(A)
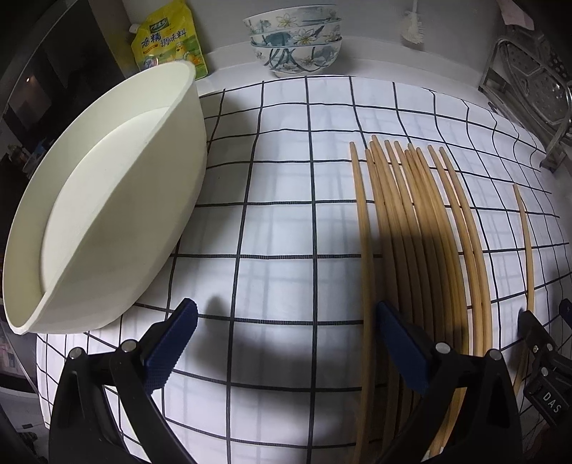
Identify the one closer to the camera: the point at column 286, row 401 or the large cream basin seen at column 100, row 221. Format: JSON {"result": "large cream basin seen at column 100, row 221"}
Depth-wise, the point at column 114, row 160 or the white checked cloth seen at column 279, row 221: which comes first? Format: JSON {"result": "white checked cloth seen at column 279, row 221"}
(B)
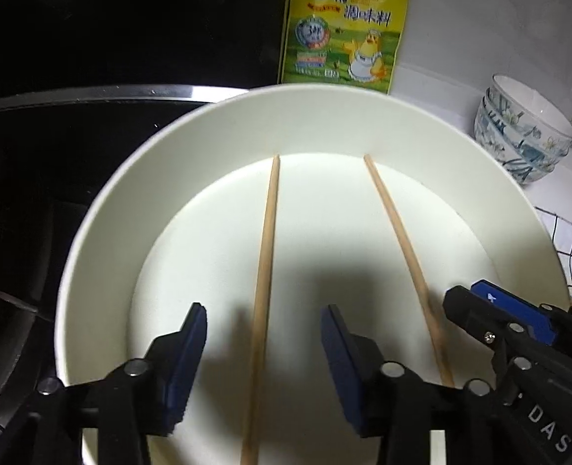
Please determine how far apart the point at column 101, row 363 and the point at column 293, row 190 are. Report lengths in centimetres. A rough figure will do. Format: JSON {"result_cm": 16}
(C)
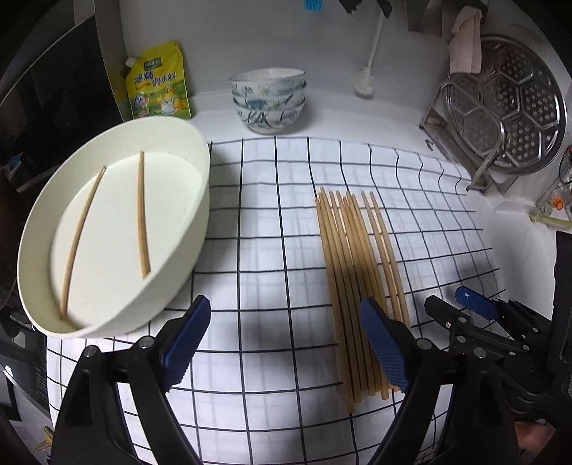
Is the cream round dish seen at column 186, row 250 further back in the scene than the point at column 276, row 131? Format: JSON {"result": false}
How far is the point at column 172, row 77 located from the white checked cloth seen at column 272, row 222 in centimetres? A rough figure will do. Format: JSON {"result_cm": 35}
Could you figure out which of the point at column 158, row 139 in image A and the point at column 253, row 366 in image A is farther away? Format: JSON {"result": "point at column 253, row 366 in image A"}
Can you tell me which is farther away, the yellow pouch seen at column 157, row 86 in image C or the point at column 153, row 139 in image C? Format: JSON {"result": "yellow pouch seen at column 157, row 86 in image C"}
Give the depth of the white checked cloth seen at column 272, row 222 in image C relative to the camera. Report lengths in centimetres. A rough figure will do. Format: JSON {"result_cm": 25}
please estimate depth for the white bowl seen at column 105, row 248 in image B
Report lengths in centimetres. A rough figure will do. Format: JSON {"result_cm": 13}
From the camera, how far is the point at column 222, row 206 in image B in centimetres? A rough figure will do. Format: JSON {"result_cm": 20}
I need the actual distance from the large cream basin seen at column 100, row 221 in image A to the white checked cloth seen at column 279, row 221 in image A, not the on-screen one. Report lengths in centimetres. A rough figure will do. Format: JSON {"result_cm": 11}
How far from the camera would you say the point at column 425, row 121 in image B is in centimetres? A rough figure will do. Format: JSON {"result_cm": 19}
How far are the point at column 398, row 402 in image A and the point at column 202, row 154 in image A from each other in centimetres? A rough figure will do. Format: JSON {"result_cm": 21}
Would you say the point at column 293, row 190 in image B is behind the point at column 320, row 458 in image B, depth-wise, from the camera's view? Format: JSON {"result": true}
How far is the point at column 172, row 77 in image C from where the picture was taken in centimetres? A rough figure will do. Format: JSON {"result_cm": 29}
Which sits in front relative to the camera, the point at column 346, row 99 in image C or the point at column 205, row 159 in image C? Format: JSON {"result": "point at column 205, row 159 in image C"}
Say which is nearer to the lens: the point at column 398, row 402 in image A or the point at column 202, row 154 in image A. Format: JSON {"result": "point at column 398, row 402 in image A"}
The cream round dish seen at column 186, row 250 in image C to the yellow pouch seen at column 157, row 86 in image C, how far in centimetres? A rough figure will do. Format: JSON {"result_cm": 37}
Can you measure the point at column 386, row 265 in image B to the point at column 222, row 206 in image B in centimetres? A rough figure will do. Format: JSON {"result_cm": 12}
